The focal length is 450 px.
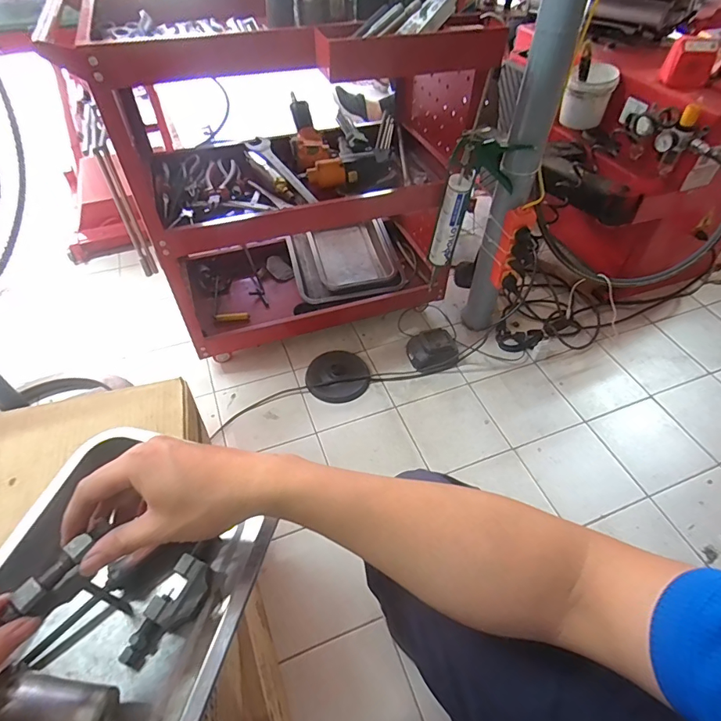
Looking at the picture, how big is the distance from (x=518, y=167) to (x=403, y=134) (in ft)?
1.245

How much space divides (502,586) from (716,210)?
4.040ft

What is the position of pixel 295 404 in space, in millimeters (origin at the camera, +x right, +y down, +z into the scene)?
(-155, 105, 1066)

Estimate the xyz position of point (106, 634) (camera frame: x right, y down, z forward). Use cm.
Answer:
(-20.8, 22.5, 37.1)

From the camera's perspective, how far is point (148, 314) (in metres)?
1.225

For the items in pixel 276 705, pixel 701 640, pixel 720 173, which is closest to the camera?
pixel 701 640

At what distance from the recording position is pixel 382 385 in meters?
1.103

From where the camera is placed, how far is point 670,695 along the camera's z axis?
0.236m

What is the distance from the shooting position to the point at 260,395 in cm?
108.6

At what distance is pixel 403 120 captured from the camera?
45.17 inches

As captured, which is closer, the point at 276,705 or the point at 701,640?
the point at 701,640

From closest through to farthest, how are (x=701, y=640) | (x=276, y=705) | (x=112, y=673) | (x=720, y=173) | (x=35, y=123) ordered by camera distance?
(x=701, y=640) < (x=112, y=673) < (x=276, y=705) < (x=720, y=173) < (x=35, y=123)

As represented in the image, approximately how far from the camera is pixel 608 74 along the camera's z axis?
1.066 metres

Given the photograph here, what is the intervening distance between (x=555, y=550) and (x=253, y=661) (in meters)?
0.430

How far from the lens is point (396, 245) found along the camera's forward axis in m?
1.348

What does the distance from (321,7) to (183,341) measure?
797 mm

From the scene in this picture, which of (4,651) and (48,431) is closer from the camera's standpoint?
(4,651)

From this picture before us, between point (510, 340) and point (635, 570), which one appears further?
point (510, 340)

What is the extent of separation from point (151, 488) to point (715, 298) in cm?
155.1

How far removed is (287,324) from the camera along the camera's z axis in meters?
1.177

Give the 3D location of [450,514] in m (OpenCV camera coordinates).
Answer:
(0.062, 0.106, 0.311)

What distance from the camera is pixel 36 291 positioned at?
1242 millimetres

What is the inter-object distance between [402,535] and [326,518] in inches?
2.08
